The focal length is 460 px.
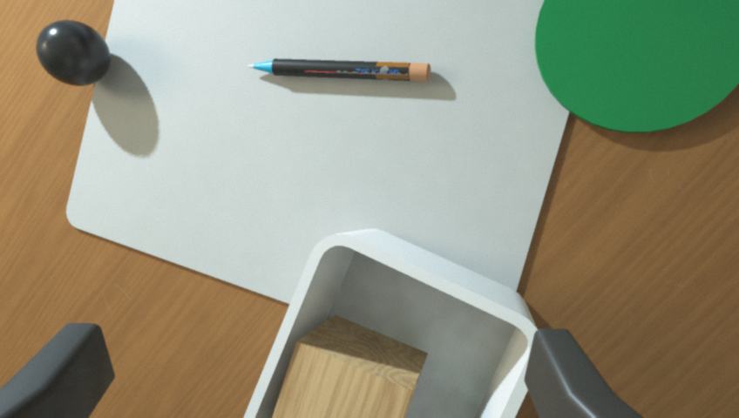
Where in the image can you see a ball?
[72,52]

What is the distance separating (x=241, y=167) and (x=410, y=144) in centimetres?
10.5

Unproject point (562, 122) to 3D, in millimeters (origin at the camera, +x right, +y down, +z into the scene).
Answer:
(100, -45, 240)

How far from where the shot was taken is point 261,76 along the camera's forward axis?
28.2 cm

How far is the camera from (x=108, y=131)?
309 mm

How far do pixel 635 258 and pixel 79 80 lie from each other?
1.104 feet

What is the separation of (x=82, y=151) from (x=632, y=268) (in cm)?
34.6

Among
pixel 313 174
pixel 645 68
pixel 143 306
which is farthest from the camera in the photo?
pixel 143 306

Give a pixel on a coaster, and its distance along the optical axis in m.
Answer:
(638,59), 0.228 m

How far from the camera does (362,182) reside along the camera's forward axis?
26.6 cm

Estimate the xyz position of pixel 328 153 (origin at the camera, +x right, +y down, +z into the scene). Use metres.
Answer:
(-0.024, -0.033, 0.271)

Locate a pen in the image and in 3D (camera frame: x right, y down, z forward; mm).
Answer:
(347,69), at (-12, -78, 259)

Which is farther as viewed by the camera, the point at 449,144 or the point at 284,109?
the point at 284,109

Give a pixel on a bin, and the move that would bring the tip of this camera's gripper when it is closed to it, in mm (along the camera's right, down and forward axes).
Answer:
(416, 317), offset (38, 22, 137)

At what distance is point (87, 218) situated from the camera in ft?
1.03

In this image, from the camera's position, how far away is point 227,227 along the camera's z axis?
28.7 centimetres

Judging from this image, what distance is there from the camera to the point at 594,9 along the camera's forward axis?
23.3 centimetres

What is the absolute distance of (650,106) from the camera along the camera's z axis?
226 mm

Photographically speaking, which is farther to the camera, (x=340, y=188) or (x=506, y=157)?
(x=340, y=188)

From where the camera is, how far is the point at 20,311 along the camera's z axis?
0.33 metres

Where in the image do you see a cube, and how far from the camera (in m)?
(349, 374), 0.205 m

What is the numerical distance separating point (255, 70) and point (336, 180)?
3.38 inches
